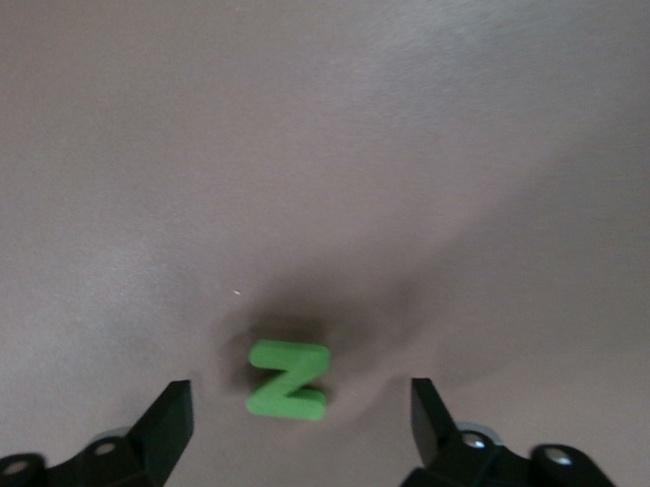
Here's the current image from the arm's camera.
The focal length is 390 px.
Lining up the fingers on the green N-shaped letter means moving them 0.007 m to the left and 0.003 m down.
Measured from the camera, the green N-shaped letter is 0.161 m away.
